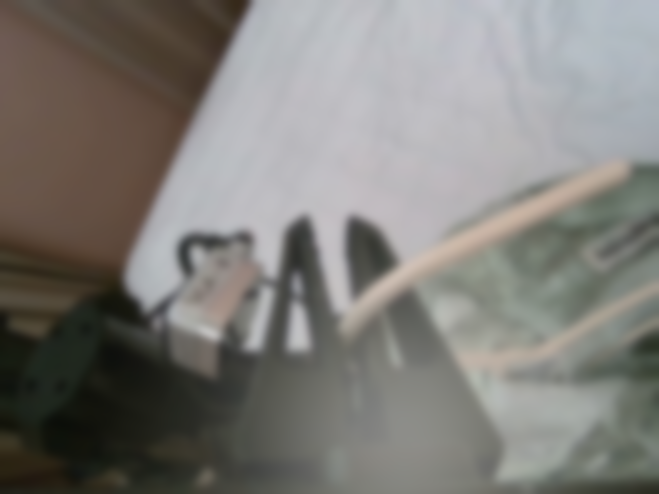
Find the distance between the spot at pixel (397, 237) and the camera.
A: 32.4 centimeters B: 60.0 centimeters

B

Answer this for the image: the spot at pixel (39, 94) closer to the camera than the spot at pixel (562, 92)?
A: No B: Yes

A

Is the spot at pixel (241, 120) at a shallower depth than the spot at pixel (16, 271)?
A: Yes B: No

A

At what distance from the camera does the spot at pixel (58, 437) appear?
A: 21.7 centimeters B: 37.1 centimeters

A

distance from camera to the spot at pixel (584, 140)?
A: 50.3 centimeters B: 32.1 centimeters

A

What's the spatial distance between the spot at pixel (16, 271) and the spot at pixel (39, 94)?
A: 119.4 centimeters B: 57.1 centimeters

B

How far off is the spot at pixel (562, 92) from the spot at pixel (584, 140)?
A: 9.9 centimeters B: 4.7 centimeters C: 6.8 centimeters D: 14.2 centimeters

C

